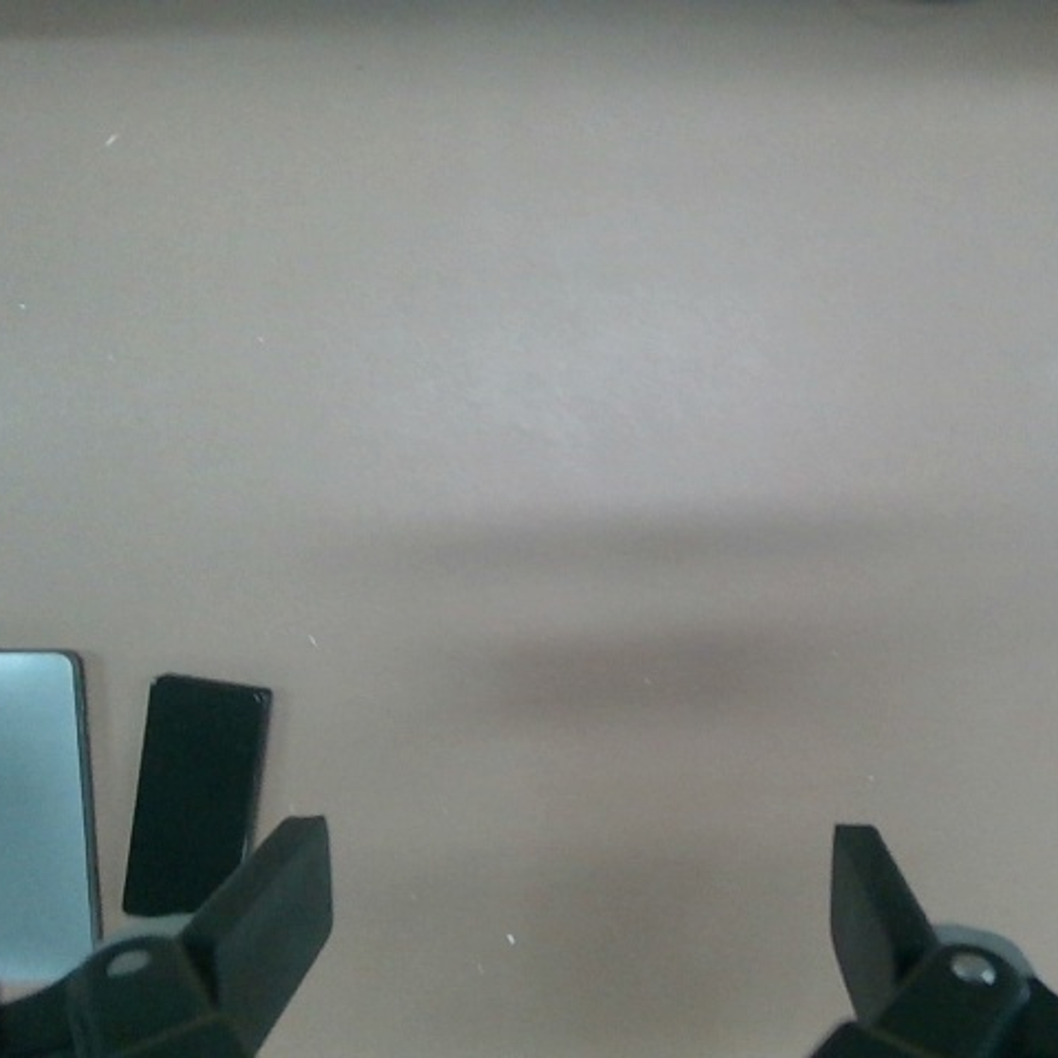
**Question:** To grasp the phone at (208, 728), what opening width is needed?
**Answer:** About 74 millimetres

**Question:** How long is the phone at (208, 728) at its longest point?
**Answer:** About 150 millimetres

